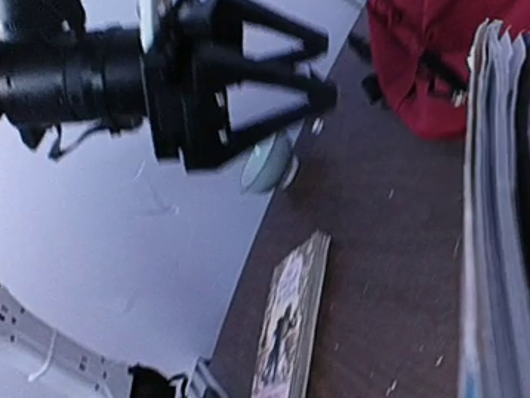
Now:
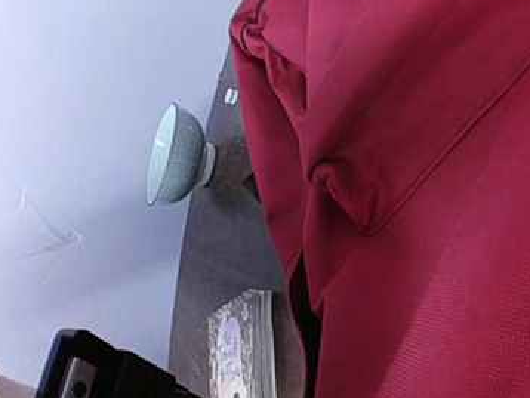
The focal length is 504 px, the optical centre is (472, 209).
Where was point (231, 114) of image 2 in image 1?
[315, 140]
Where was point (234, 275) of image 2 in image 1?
[302, 235]
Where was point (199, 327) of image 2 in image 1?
[262, 280]
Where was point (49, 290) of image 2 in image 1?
[143, 243]
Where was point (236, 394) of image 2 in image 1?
[288, 306]
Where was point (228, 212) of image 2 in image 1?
[304, 198]
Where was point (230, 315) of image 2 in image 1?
[296, 255]
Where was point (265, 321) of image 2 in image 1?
[323, 252]
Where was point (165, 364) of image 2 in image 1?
[218, 326]
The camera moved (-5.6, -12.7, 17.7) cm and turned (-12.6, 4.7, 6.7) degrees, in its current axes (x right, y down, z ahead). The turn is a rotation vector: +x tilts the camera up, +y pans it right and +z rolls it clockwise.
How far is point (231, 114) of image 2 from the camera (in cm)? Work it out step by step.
Same point in image 1: (315, 140)
Lens distortion: too large to triangulate
Depth: about 48.0 cm
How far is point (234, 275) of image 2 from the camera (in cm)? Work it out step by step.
Same point in image 1: (302, 235)
Lens distortion: too large to triangulate
Depth: about 39.6 cm
